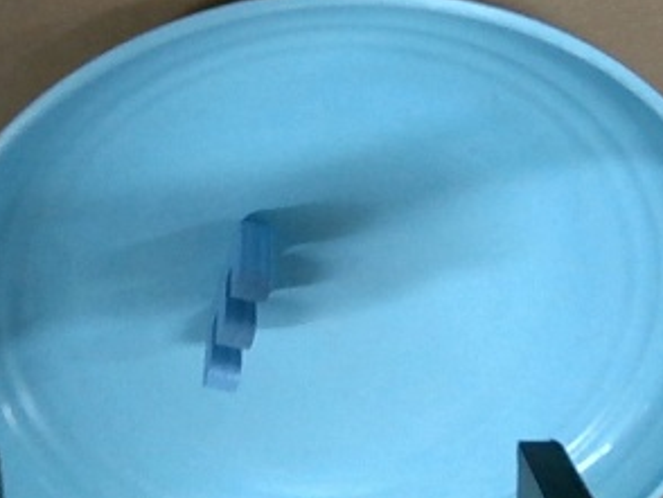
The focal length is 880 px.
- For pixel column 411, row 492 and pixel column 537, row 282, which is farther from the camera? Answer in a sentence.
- Pixel column 411, row 492 is more distant.
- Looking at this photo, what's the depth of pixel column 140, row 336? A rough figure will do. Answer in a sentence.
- I'd estimate 9 in.
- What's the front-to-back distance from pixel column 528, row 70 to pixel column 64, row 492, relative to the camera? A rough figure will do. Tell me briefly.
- Approximately 2 in.
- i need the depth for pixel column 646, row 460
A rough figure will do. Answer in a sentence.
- It's about 10 in away.
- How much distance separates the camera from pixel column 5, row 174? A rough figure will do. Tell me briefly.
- Close to 7 in.
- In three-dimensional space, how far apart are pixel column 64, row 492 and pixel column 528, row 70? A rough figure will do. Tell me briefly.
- Looks like 6 in.
